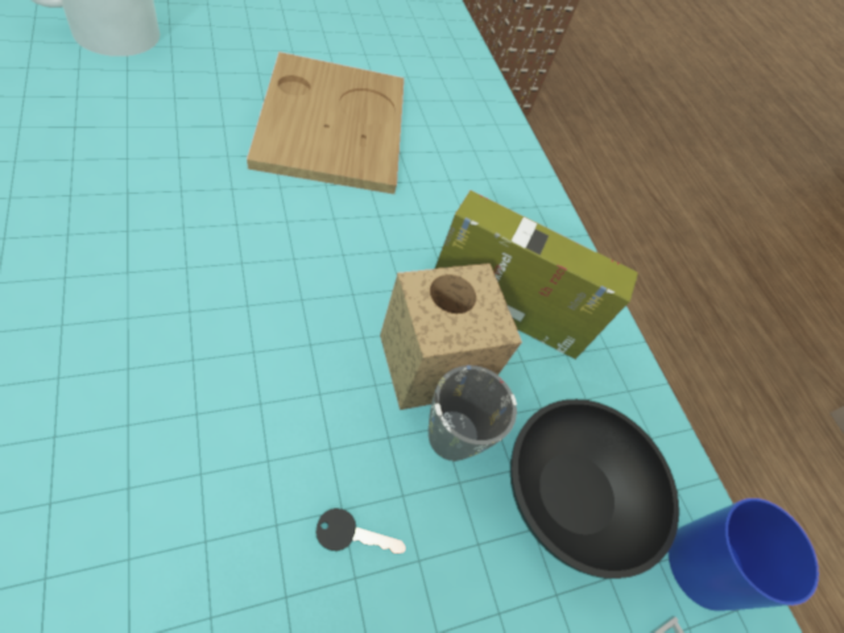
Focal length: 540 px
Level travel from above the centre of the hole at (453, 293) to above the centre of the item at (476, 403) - 0.063m
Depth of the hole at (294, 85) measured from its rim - 0.007m
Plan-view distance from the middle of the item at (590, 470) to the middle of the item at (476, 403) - 0.089m
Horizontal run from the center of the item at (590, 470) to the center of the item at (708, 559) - 0.092m
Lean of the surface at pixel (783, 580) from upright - 1 deg
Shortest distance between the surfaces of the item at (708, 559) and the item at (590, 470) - 0.011m
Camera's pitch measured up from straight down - 35 deg
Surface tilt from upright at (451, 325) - 90 deg
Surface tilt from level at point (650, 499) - 47 deg
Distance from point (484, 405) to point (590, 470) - 0.088m
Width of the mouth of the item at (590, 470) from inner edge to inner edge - 0.101m
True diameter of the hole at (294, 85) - 0.030m
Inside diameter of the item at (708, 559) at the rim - 0.052m
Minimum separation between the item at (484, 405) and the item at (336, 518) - 0.056m
